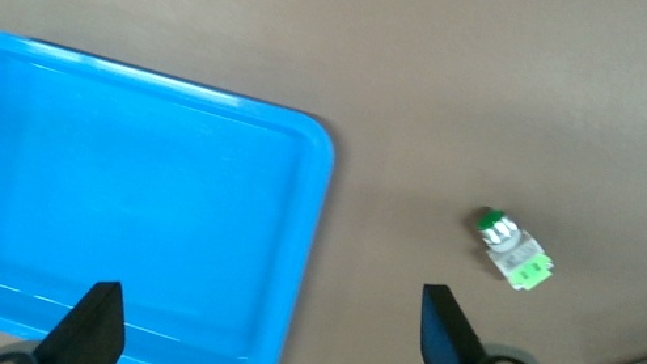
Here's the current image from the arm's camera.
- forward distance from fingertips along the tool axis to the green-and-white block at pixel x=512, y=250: 10 in
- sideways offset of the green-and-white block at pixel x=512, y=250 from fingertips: right 7 in
